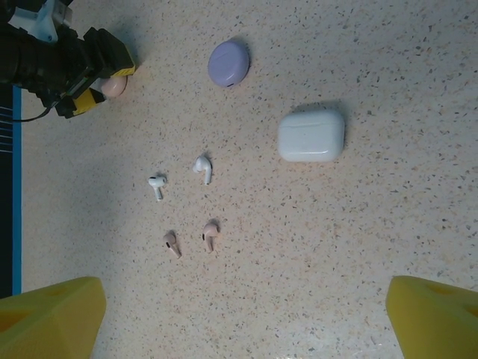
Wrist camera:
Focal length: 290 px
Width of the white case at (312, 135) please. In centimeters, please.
~5.8 cm.
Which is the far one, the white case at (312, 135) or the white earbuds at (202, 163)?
The white earbuds.
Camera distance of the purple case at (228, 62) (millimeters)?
~308 mm.
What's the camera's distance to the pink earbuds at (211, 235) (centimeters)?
~32.0 cm.
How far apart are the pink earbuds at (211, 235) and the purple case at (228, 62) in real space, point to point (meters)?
~0.186 m.
